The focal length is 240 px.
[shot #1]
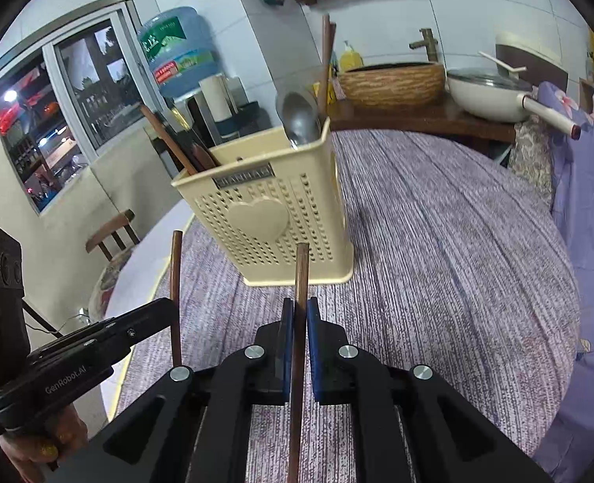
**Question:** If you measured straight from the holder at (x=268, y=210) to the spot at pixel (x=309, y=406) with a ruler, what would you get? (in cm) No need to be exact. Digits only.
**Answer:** 17

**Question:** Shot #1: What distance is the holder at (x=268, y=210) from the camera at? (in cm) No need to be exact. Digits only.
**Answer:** 20

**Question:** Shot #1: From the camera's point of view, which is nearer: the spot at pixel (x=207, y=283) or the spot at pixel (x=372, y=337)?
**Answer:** spot at pixel (x=372, y=337)

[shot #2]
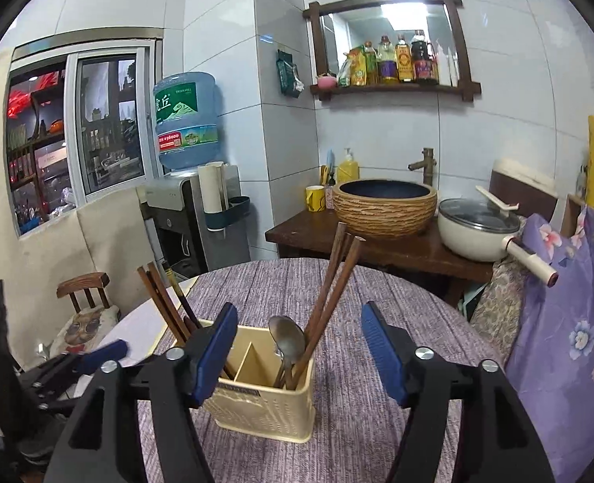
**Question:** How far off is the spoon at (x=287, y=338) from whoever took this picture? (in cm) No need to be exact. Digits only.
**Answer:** 20

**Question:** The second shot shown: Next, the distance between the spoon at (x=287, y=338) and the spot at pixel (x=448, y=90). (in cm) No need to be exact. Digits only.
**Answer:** 102

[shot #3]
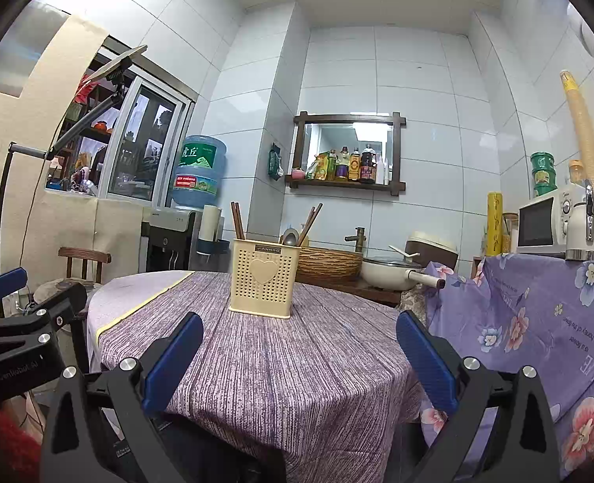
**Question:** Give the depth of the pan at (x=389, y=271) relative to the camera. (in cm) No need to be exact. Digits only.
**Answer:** 94

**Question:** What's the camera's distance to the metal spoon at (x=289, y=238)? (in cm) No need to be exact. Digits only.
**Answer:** 54

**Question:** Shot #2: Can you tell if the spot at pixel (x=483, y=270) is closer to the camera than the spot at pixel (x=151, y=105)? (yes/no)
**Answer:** Yes

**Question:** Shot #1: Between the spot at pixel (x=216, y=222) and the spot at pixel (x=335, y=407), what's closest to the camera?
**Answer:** spot at pixel (x=335, y=407)

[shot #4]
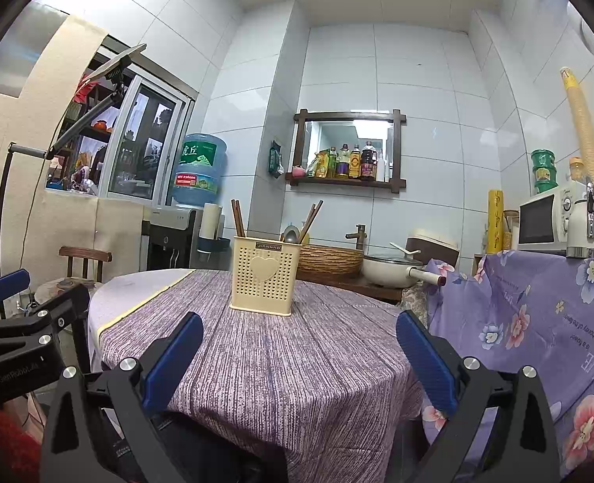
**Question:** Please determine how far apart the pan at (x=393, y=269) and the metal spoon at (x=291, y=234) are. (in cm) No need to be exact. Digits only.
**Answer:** 58

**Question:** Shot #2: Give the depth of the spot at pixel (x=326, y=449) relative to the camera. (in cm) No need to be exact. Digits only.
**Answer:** 22

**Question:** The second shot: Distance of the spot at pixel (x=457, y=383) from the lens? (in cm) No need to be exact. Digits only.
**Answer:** 6

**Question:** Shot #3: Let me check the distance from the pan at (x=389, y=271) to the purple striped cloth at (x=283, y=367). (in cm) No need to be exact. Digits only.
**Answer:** 77

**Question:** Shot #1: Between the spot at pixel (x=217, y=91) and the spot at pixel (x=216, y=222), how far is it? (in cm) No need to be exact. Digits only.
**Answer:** 68

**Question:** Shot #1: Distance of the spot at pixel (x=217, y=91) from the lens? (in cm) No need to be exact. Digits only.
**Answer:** 66

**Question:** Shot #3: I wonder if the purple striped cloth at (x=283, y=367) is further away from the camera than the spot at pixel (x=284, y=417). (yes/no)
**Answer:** Yes

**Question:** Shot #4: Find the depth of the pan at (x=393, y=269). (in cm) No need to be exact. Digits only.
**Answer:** 93

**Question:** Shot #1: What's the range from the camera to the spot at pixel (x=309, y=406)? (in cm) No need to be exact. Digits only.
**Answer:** 17

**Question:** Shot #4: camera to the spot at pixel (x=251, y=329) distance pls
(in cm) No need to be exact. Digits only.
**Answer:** 39

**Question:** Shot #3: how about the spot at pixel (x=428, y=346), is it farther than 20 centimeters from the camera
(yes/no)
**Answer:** No

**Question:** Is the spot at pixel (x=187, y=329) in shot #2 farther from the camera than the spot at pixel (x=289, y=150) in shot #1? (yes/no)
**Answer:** Yes

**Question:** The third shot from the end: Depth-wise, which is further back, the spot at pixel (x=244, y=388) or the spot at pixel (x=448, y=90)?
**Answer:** spot at pixel (x=448, y=90)

